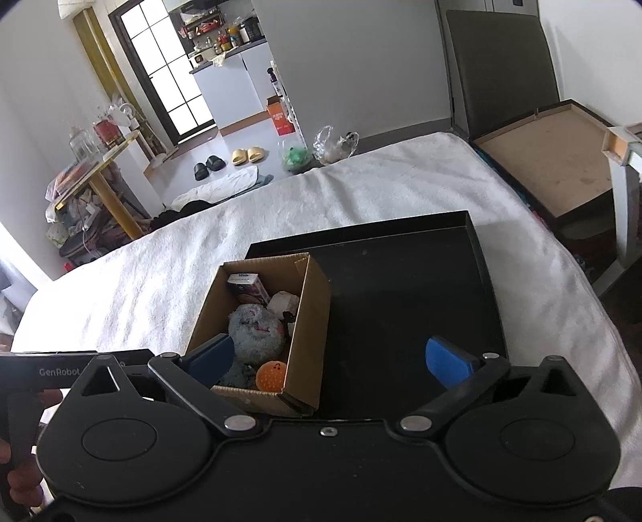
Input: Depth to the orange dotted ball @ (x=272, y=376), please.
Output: Roughly 33.3 cm
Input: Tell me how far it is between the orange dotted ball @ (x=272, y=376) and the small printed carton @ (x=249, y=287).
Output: Roughly 13.1 cm
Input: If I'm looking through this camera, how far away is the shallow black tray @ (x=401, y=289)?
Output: Roughly 41.7 cm
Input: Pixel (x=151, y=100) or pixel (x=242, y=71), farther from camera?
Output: Pixel (x=151, y=100)
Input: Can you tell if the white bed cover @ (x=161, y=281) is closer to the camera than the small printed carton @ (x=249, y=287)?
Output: No
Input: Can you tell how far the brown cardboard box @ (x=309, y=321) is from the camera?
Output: Roughly 34.0 cm
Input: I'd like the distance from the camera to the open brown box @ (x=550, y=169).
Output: Roughly 48.6 cm
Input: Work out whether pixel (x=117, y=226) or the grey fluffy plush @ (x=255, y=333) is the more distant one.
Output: Pixel (x=117, y=226)
